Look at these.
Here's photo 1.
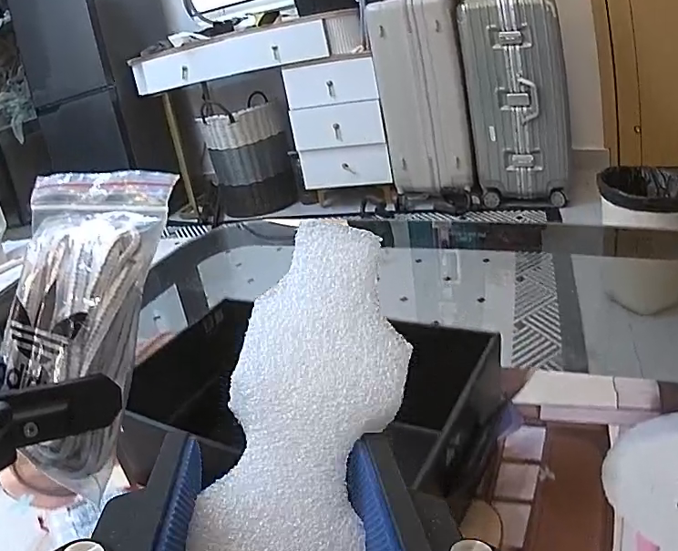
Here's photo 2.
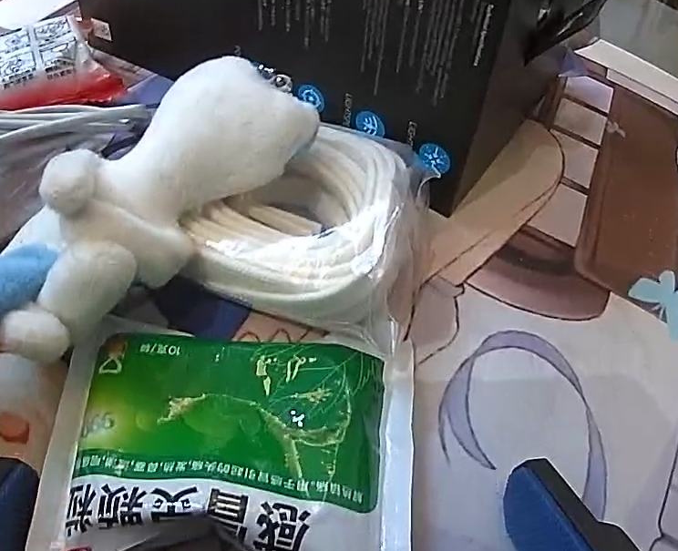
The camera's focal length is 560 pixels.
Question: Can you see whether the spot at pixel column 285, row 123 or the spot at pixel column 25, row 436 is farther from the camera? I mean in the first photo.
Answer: the spot at pixel column 285, row 123

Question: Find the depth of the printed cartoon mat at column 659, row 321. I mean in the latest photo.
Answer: 15.2 cm

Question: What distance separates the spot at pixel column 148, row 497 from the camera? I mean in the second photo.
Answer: 9.1 cm

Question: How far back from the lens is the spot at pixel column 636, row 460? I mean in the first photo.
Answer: 26.6 cm

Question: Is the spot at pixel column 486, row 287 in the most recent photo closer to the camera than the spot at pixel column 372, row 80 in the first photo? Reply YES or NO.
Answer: YES

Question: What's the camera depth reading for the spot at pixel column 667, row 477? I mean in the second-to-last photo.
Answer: 24.9 cm

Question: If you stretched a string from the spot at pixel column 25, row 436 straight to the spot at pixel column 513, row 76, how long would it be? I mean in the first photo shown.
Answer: 184.1 cm

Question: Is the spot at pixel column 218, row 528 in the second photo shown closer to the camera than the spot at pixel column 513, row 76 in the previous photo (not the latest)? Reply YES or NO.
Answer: YES

